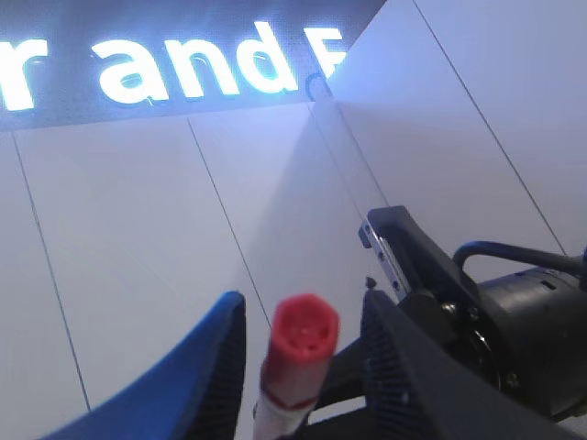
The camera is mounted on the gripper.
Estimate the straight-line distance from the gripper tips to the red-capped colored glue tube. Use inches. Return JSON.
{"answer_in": 1.7}
